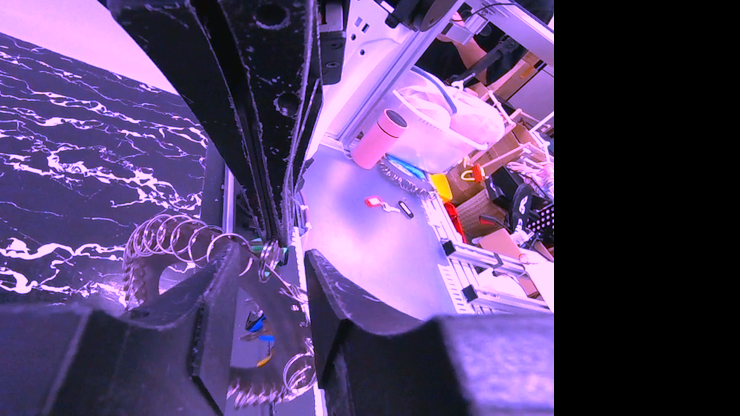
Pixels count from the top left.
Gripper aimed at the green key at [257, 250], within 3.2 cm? yes
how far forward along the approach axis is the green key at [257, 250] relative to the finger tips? 1.3 cm
